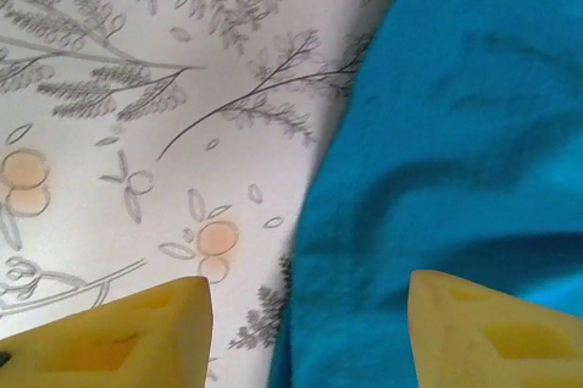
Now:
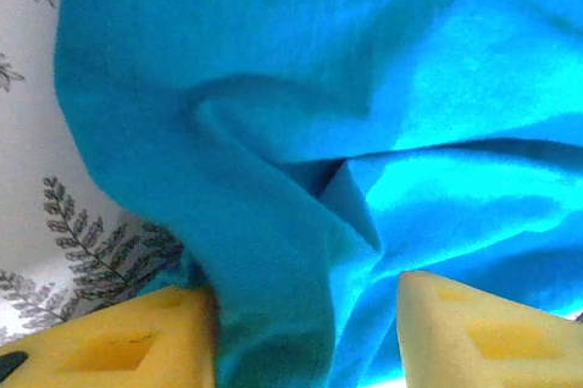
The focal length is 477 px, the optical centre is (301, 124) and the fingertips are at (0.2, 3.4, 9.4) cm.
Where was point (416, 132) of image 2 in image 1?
[551, 214]
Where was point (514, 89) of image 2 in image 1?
out of view
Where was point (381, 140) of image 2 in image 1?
[525, 215]
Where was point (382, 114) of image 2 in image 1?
[526, 196]
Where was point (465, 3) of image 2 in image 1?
out of view
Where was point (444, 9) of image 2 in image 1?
[579, 126]
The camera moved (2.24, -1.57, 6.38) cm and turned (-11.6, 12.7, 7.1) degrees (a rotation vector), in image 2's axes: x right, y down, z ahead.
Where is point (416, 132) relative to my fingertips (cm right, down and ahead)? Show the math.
In image 1: (551, 214)
Lens distortion: small
Without the rotation = (551, 214) rotated by (11.6, -12.7, -7.1) degrees = (429, 91)
Disparity in y = 91 - 132 = -41 px
Pixels from centre = 91 - 124 = -33 px
Depth = (focal length * move down - pixels from centre * move ahead) / disparity = (477 * (-1.57) - (-33) * 6.38) / (-41) = (-748.89 - (-210.54)) / (-41) = -538.35 / (-41) = 13.1 cm
Right of the camera = (x - centre x) * depth / focal length = (416 - 301) * 13.1 / 477 = 3.2 cm
Down from the camera = (y - centre y) * depth / focal length = (132 - 124) * 13.1 / 477 = 0.2 cm
Offset = (right, down, depth) - fingertips = (3.2, 0.2, 13.1) - (0.2, 3.4, 9.4) = (3.0, -3.2, 3.7) cm
Is that point where the fingertips would close? no
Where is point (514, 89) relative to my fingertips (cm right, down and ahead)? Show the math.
In image 1: out of view, so can't triangulate
Depth by eye ≈ 15.7 cm
Right of the camera = (x - centre x) * depth / focal length = (514 - 301) * 15.7 / 477 = 7.0 cm
Down from the camera = (y - centre y) * depth / focal length = (89 - 124) * 15.7 / 477 = -1.2 cm
Offset = (right, down, depth) - fingertips = (7.0, -1.2, 15.7) - (0.2, 3.4, 9.4) = (6.8, -4.6, 6.3) cm
Is that point where the fingertips would close? no
